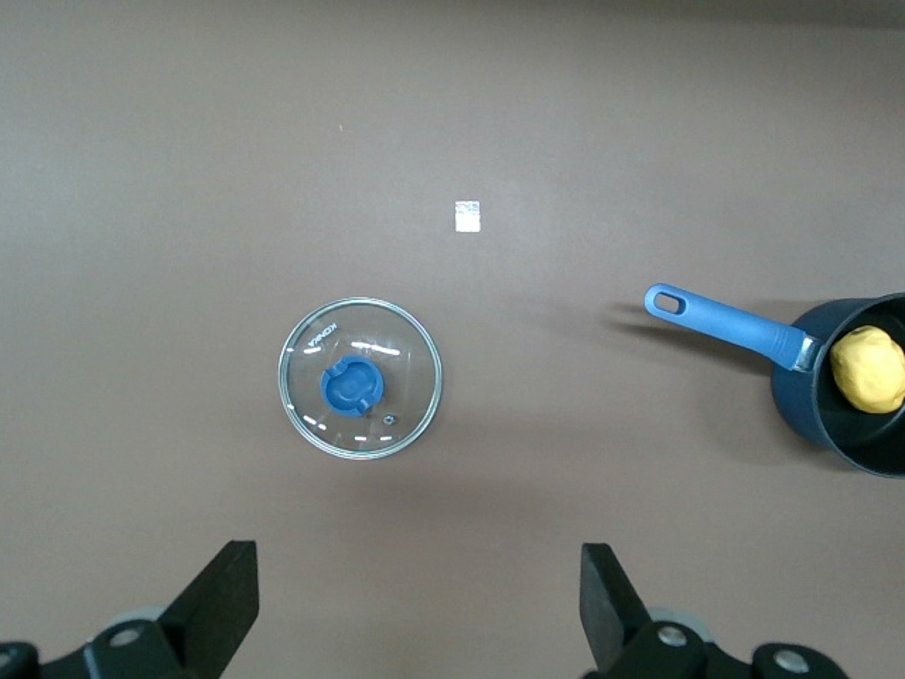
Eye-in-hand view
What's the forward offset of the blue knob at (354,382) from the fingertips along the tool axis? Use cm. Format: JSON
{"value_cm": 37.3}
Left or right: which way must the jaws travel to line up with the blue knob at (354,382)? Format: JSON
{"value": "left"}
